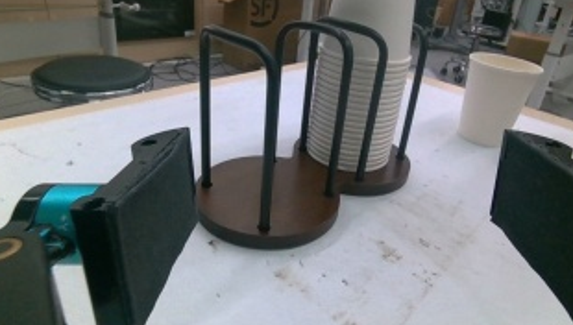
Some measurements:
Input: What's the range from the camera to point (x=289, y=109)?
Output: That's 49.0 centimetres.
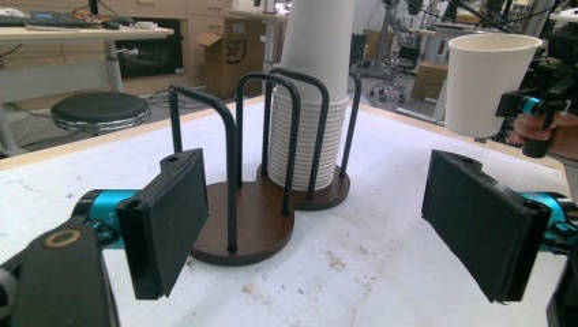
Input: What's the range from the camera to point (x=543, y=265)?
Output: That's 26.8 centimetres.
